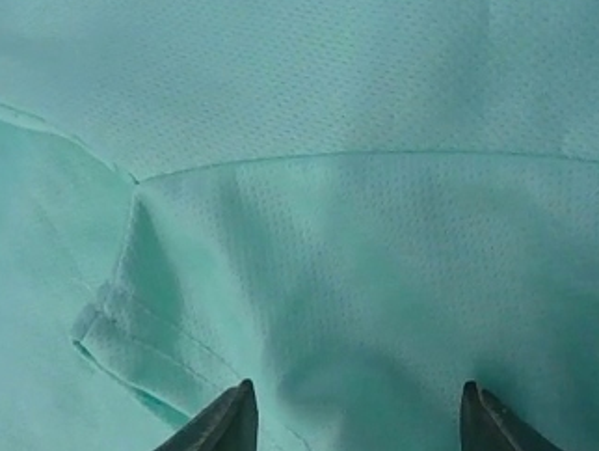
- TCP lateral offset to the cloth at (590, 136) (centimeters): right 4.3
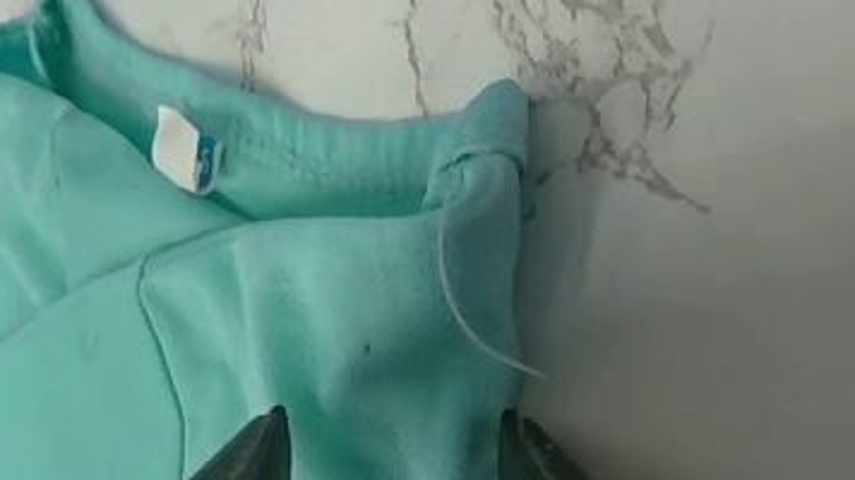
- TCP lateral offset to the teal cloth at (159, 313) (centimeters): left 5.1
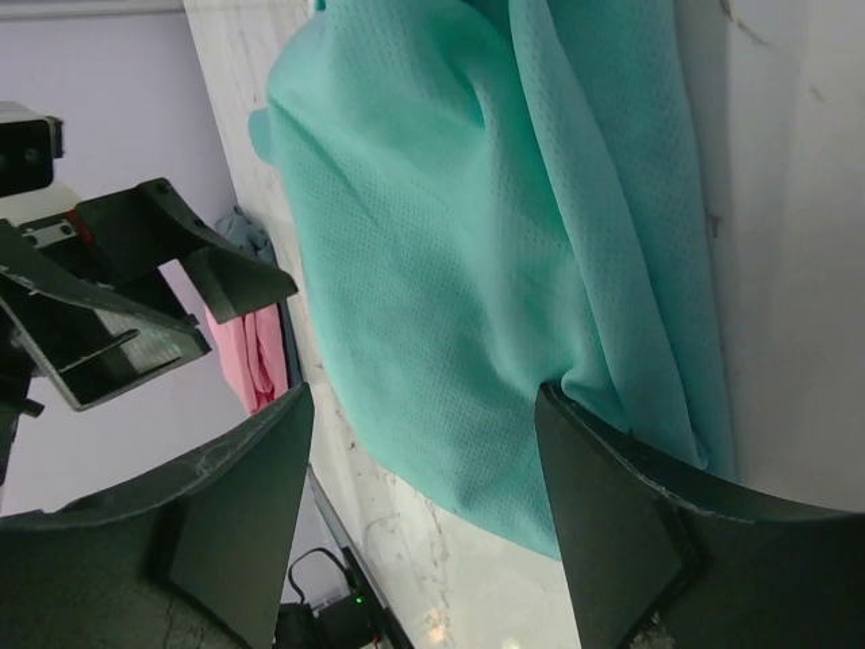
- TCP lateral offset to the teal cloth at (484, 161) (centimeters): right 1.5
